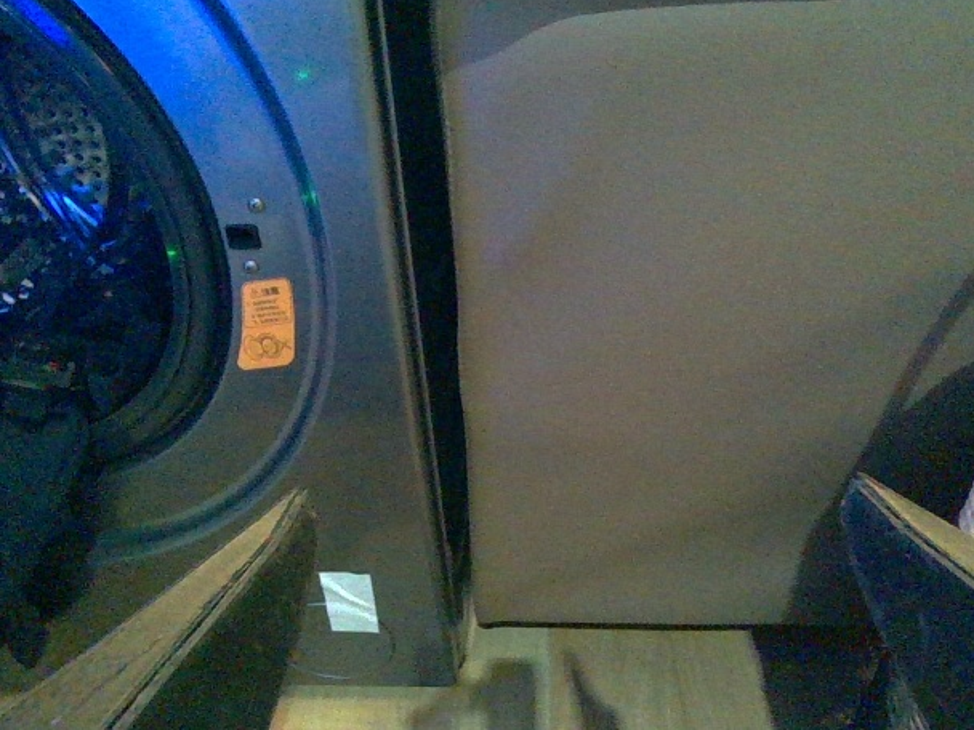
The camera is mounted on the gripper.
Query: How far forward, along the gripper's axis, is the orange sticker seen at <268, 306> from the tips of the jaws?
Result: 0.282 meters
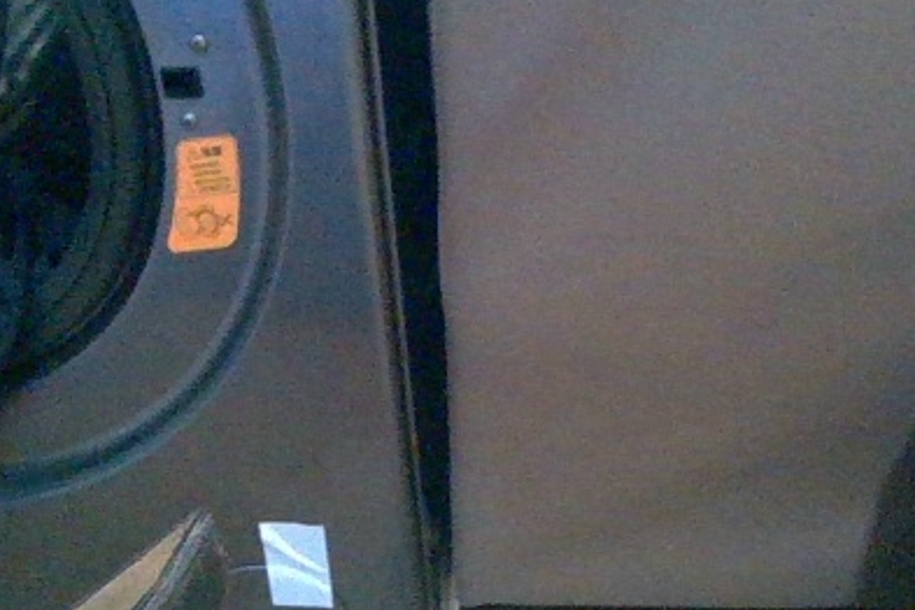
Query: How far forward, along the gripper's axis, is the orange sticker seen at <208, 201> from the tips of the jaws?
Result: 0.297 meters
